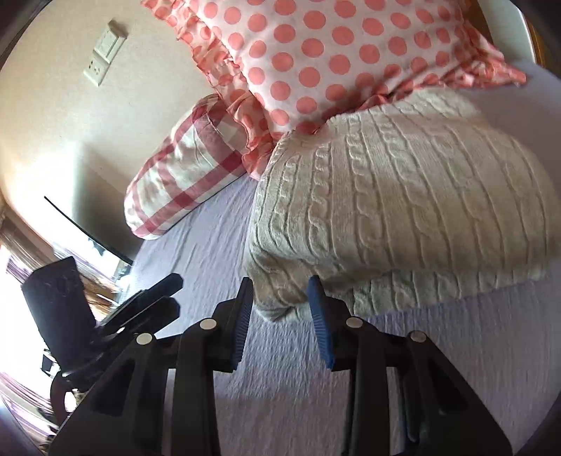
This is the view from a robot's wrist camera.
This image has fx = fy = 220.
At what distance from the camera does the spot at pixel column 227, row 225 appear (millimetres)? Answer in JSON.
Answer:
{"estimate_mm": 303}
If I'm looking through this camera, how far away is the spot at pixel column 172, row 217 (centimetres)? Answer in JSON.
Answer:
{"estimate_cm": 41.5}
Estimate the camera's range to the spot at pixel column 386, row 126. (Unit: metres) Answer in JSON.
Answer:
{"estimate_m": 0.145}
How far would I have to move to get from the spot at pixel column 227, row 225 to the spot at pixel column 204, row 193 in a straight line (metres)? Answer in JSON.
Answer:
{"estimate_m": 0.117}
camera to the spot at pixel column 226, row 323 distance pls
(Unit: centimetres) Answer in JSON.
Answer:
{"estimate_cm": 7.8}
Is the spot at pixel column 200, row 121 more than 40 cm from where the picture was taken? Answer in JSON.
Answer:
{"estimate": false}
